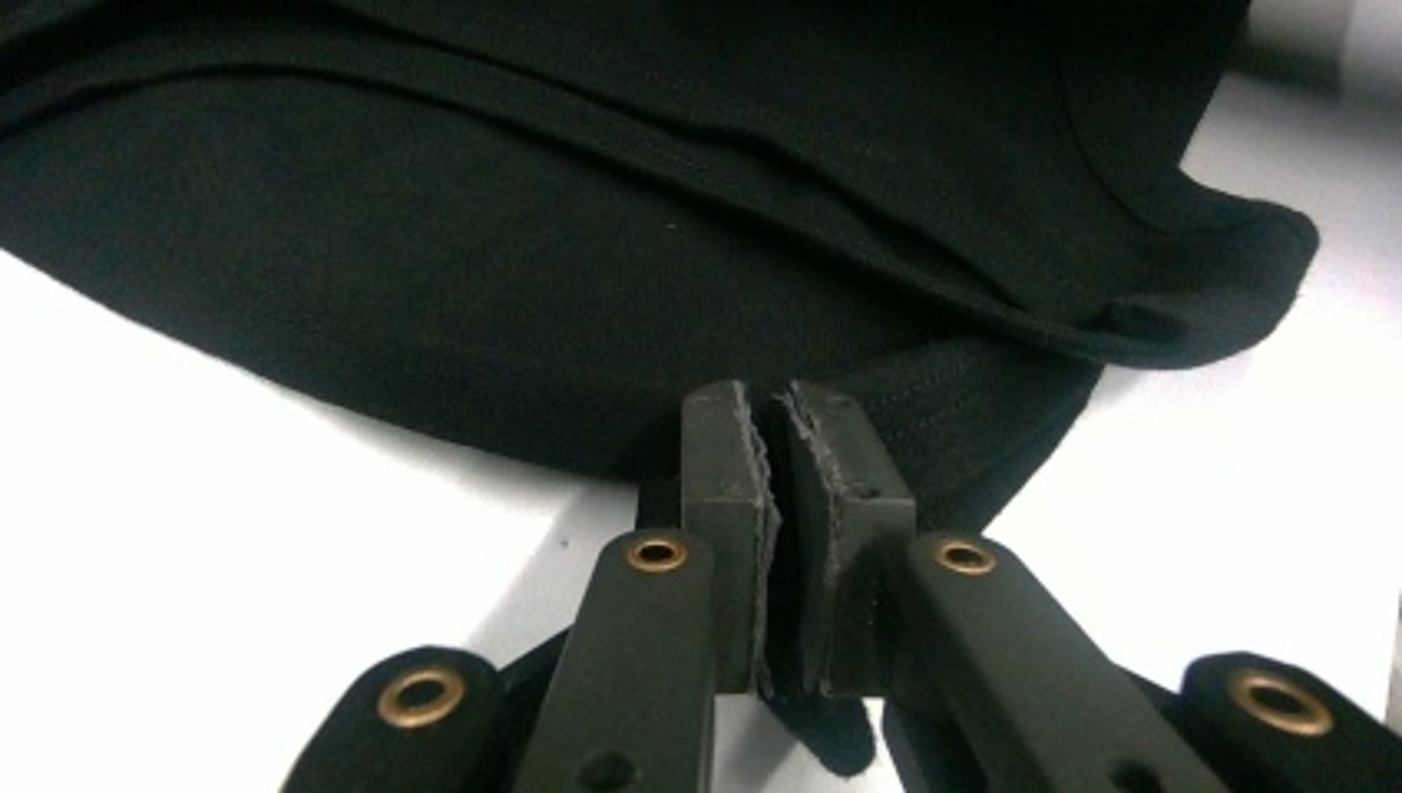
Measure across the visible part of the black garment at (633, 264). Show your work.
Actual size ≈ 19.9 cm
Endpoints: (41, 264), (1304, 264)
Apparent size = 1304 - 41 = 1263 px
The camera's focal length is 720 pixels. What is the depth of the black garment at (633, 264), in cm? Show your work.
Distance from the camera = focal length * actual size / apparent size = 720 * 19.9 / 1263 = 11.3 cm
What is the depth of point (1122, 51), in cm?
17.2
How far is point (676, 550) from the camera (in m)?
0.073
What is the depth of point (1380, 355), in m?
0.150
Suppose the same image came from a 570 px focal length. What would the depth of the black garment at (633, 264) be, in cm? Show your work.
Distance from the camera = focal length * actual size / apparent size = 570 * 19.9 / 1263 = 9.0 cm
